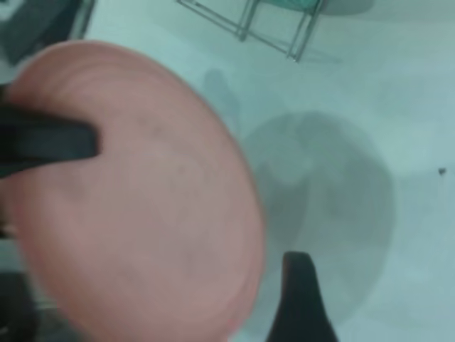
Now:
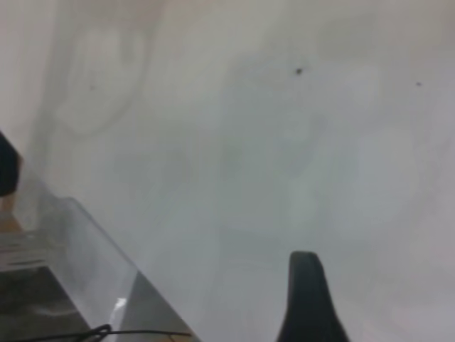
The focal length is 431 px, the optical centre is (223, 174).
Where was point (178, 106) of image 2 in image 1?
[284, 181]
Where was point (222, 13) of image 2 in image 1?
[348, 90]
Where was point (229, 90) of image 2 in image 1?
[351, 173]
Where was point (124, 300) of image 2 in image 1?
out of view
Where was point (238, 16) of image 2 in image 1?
[369, 96]
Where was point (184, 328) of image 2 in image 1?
out of view
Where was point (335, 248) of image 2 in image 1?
out of view
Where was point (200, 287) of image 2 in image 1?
out of view
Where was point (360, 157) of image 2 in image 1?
out of view
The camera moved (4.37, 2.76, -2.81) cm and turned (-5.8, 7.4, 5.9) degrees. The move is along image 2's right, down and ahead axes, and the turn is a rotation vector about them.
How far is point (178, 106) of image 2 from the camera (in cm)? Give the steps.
Same point in image 1: (284, 181)
Lens distortion: small
With the camera's turn undone = (284, 181) rotated by (5.8, -7.4, -5.9) degrees = (226, 134)
Parallax in x = 226 - 178 = 48 px
Pixels from centre = 226 - 223 = 3 px
Depth = (focal length × move right - pixels from centre × move ahead) / parallax = (431 × 4.37 - 3 × (-2.81)) / 48 = (1883.47 - (-8.43)) / 48 = 1891.9 / 48 = 39.4 cm
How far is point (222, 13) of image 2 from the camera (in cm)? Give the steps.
Same point in image 1: (348, 90)
Lens distortion: small
With the camera's turn undone = (348, 90) rotated by (5.8, -7.4, -5.9) degrees = (281, 37)
Parallax in x = 281 - 222 = 59 px
Pixels from centre = 281 - 223 = 58 px
Depth = (focal length × move right - pixels from centre × move ahead) / parallax = (431 × 4.37 - 58 × (-2.81)) / 59 = (1883.47 - (-162.98)) / 59 = 2046.45 / 59 = 34.7 cm
